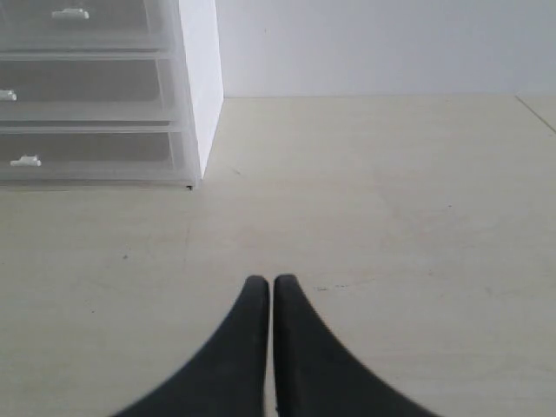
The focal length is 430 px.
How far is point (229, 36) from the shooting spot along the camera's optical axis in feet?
1.999

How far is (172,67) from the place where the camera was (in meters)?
0.400

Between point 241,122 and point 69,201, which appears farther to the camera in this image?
point 241,122

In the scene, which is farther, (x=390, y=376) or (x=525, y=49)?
(x=525, y=49)

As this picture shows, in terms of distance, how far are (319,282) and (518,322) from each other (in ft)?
0.485

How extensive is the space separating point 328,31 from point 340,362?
591 mm

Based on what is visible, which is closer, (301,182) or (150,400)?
(150,400)

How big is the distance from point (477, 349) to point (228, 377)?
0.285 meters

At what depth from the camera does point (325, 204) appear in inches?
17.25

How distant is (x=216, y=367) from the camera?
0.072 meters

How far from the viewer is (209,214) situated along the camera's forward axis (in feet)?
1.402

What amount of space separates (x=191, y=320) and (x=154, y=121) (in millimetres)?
208

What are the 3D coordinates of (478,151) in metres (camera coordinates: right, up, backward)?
(0.244, 0.048, -0.520)

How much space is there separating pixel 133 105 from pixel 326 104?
30.8 centimetres

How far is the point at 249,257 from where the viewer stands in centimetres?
37.6

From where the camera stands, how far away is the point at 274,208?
0.433 m

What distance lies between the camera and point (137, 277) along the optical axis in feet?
1.178

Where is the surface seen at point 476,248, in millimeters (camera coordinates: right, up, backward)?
(178, -51, -383)

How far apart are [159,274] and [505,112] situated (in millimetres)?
519

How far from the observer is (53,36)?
0.390m

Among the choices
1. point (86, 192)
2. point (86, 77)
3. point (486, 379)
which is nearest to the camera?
point (486, 379)

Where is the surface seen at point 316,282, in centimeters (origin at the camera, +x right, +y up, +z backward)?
(3.3, -7.5, -35.1)

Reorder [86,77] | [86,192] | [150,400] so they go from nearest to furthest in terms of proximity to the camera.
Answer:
[150,400]
[86,77]
[86,192]
